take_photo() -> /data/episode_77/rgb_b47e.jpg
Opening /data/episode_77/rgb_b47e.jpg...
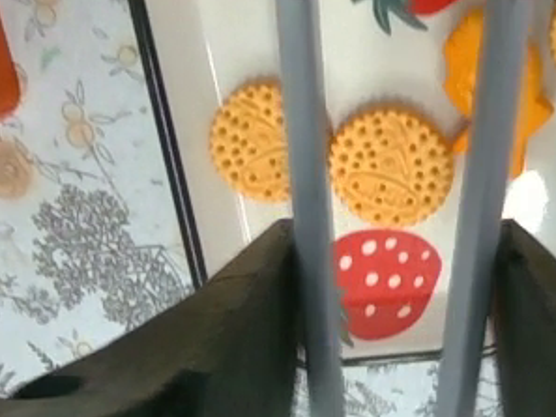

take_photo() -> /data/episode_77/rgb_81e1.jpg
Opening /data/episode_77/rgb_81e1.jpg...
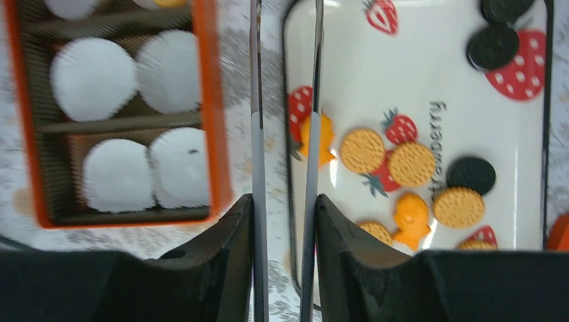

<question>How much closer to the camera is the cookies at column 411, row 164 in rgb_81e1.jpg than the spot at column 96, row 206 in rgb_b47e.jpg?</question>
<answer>6.2 centimetres.</answer>
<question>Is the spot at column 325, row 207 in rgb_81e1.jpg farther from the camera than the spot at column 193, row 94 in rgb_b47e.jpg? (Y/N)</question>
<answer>N.</answer>
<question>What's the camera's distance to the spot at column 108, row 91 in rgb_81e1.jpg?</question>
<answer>Approx. 33.3 centimetres.</answer>
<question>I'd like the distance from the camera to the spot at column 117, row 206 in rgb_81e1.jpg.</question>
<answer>Approx. 33.6 centimetres.</answer>
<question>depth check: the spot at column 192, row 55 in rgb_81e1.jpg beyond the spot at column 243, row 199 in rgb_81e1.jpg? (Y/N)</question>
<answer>Y.</answer>
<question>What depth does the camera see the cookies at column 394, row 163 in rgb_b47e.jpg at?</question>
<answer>Approx. 30.7 centimetres.</answer>
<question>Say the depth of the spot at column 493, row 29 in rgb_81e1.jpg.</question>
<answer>Approx. 28.8 centimetres.</answer>
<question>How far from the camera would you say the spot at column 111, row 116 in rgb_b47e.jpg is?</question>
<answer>Approx. 35.4 centimetres.</answer>
